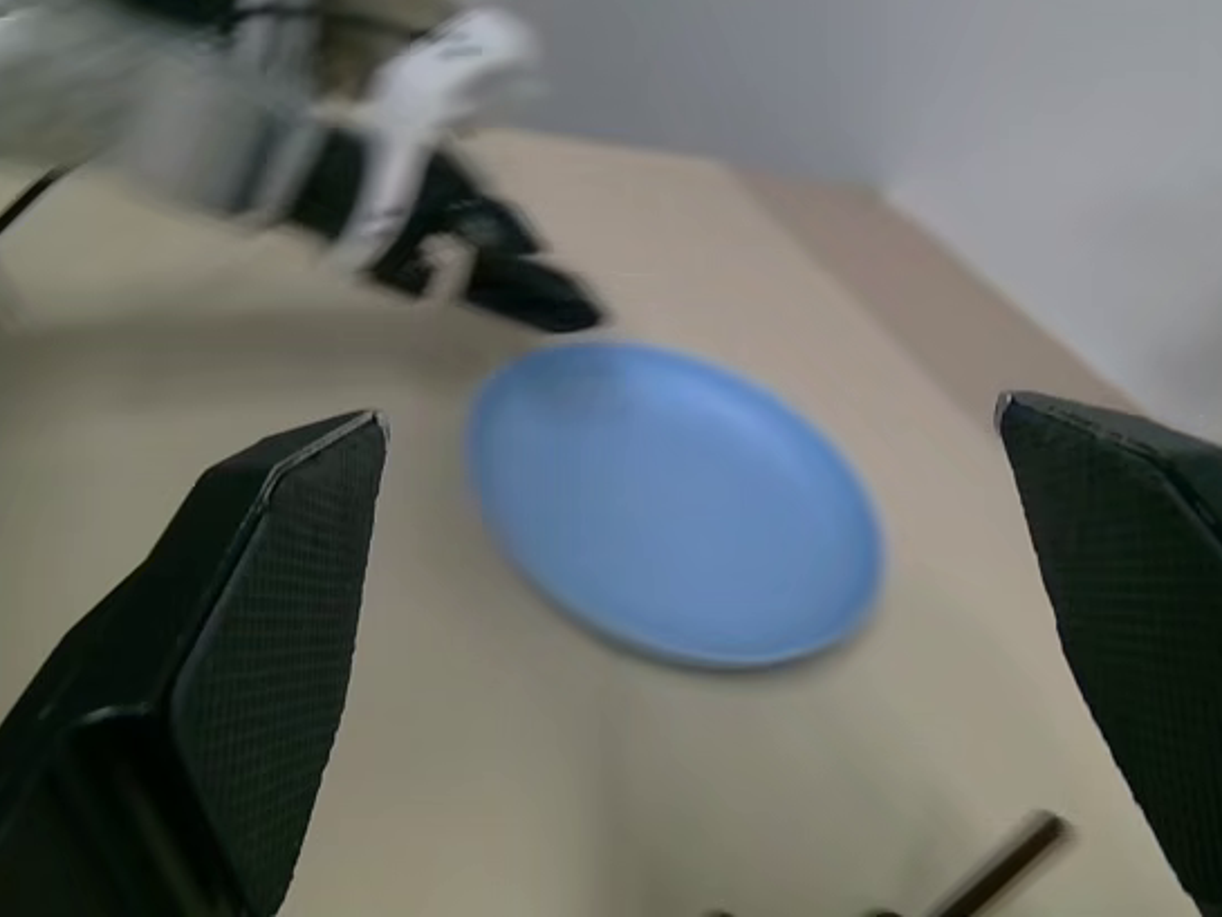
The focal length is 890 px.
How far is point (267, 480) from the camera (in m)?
0.073
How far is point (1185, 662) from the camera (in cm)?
7.0
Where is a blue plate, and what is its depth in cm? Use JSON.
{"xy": [673, 445], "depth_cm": 43.4}
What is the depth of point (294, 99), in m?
0.325
